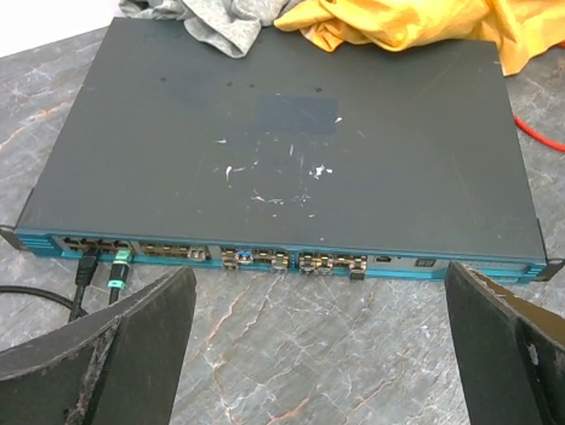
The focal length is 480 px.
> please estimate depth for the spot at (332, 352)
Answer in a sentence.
It's about 0.382m away.
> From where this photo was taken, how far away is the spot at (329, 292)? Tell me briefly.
Maybe 0.411m.
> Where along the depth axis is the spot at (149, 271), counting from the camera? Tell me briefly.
Depth: 0.429m.
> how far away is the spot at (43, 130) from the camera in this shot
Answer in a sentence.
I'd say 0.524m.
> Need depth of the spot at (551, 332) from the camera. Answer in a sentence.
That's 0.085m.
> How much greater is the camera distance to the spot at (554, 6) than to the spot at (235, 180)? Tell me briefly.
Looks like 0.118m.
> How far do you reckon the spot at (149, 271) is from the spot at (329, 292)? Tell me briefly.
approx 0.159m
